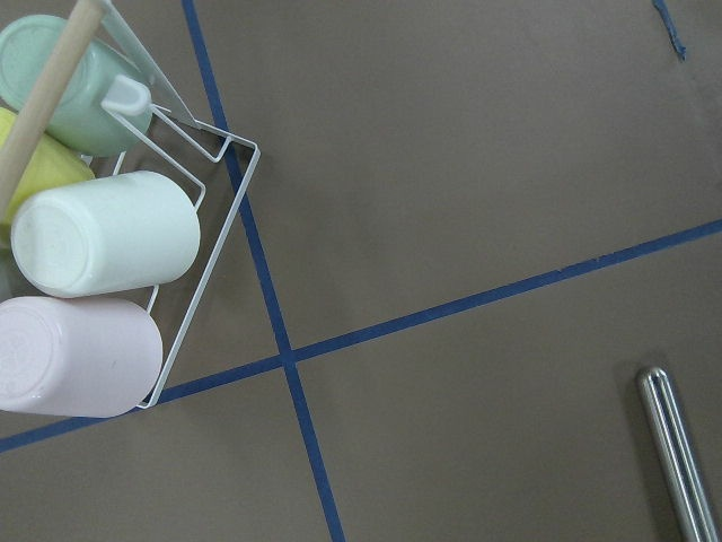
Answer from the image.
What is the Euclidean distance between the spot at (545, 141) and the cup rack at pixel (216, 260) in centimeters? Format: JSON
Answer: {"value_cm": 29.5}
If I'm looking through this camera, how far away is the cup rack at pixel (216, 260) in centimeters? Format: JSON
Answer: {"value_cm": 43.2}
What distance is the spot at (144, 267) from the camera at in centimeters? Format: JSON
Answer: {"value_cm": 30.6}
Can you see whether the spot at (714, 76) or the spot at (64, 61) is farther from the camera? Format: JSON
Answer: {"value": "spot at (714, 76)"}
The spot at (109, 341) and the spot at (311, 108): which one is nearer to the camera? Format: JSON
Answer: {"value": "spot at (109, 341)"}
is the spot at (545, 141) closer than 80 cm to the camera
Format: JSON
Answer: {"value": true}
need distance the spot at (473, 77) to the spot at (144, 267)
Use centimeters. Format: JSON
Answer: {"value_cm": 31.5}
